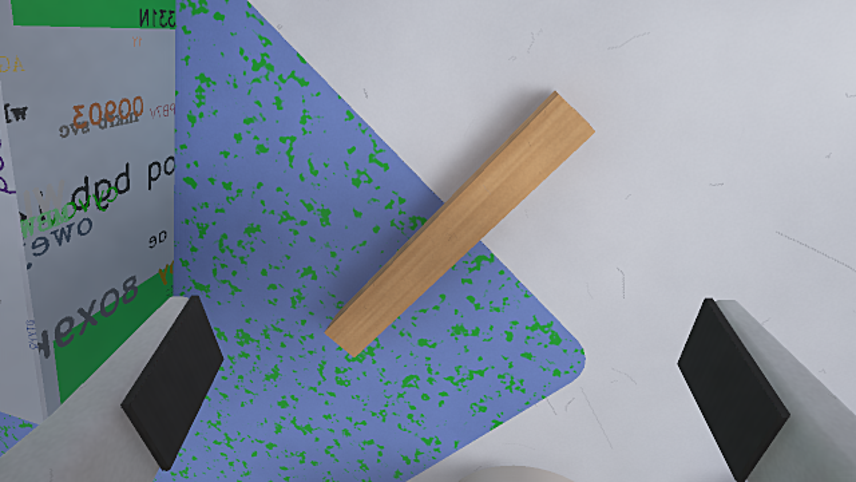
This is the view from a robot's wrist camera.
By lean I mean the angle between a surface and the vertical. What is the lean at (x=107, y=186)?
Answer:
0 deg
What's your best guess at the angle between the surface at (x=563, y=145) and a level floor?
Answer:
0 deg
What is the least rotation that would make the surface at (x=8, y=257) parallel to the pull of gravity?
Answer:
90 deg
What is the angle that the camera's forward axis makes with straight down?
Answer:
25 deg
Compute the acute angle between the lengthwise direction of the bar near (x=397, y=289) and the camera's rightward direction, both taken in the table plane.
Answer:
49 deg
